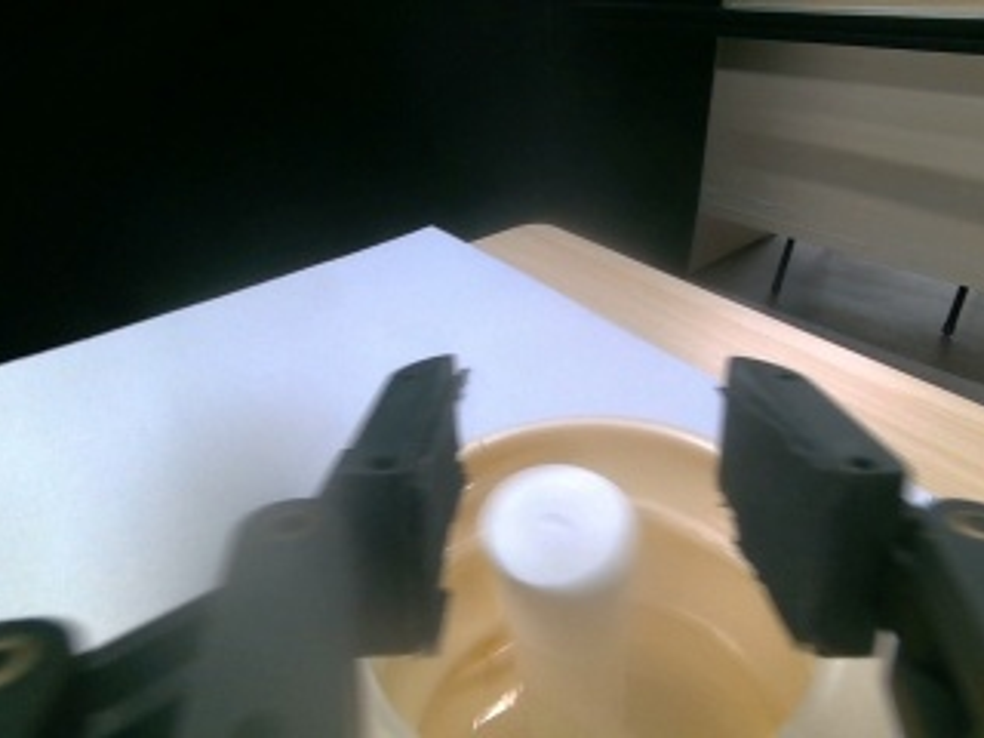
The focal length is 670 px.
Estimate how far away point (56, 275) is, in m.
0.725
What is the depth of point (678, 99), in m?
1.150
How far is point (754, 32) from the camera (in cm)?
98.6
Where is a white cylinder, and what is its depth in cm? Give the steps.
Position in the image: (558, 527)
Edges: (502, 601), (625, 601)
Apparent span = 625 - 502 = 123 px
Real span ≈ 2.4 cm
Depth = focal length × real span / apparent span = 670 × 2.4 / 123 = 13.1 cm
